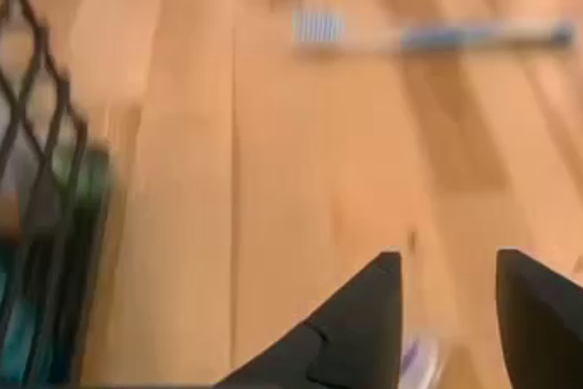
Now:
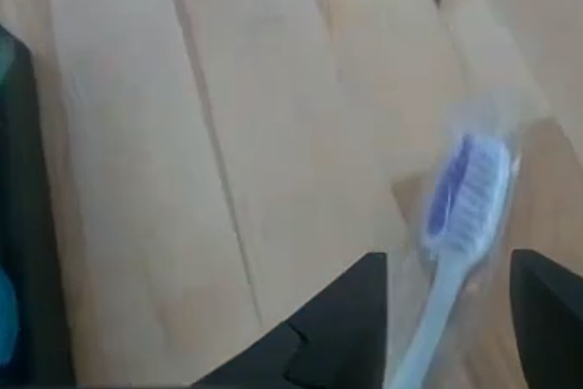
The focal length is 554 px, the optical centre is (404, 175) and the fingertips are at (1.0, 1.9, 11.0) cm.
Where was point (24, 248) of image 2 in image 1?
[77, 332]
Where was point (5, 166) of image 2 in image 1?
[86, 260]
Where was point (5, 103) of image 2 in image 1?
[97, 215]
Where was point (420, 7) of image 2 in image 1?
[400, 243]
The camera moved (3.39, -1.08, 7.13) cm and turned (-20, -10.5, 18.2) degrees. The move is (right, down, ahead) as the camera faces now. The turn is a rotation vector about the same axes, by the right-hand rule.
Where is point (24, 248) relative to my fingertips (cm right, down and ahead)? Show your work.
In image 1: (77, 332)
Lens distortion: small
Without the rotation = (77, 332) rotated by (20, 10.5, -18.2) degrees = (242, 200)
Parallax in x = 242 - 24 = 218 px
Pixels from centre = 242 - 404 = -162 px
Depth = (focal length * move right - pixels from centre * move ahead) / parallax = (554 * 3.39 - (-162) * 7.13) / 218 = (1878.06 - (-1155.06)) / 218 = 3033.12 / 218 = 13.9 cm
Right of the camera = (x - centre x) * depth / focal length = (24 - 404) * 13.9 / 554 = -9.5 cm
Down from the camera = (y - centre y) * depth / focal length = (248 - 175) * 13.9 / 554 = 1.8 cm
From the fingertips = (right, down, depth) - fingertips = (-9.5, 1.8, 13.9) - (1.0, 1.9, 11.0) = (-10.5, -0.1, 2.9) cm
Between the fingers? no
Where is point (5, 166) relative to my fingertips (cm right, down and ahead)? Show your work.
In image 1: (86, 260)
Lens distortion: small
Without the rotation = (86, 260) rotated by (20, 10.5, -18.2) degrees = (221, 140)
Parallax in x = 221 - 5 = 216 px
Pixels from centre = 221 - 404 = -183 px
Depth = (focal length * move right - pixels from centre * move ahead) / parallax = (554 * 3.39 - (-183) * 7.13) / 216 = (1878.06 - (-1304.79)) / 216 = 3182.85 / 216 = 14.7 cm
Right of the camera = (x - centre x) * depth / focal length = (5 - 404) * 14.7 / 554 = -10.6 cm
Down from the camera = (y - centre y) * depth / focal length = (166 - 175) * 14.7 / 554 = -0.2 cm
From the fingertips = (right, down, depth) - fingertips = (-10.6, -0.2, 14.7) - (1.0, 1.9, 11.0) = (-11.6, -2.1, 3.7) cm
Between the fingers? no
